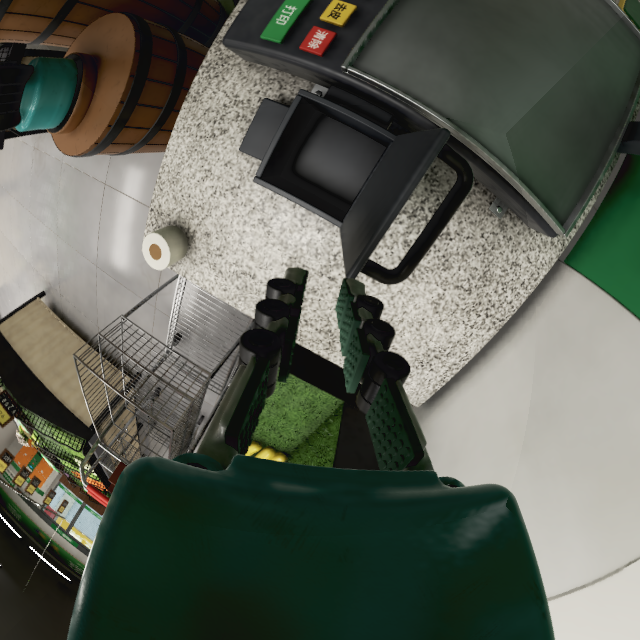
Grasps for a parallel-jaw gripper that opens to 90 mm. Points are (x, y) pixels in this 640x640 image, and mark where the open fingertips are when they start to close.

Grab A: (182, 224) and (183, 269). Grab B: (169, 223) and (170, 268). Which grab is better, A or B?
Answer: B

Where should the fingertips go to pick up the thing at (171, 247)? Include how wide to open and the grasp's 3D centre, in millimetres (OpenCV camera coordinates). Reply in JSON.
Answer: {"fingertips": [[158, 223], [177, 268]], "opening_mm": 84, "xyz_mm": [-252, -123, 397]}

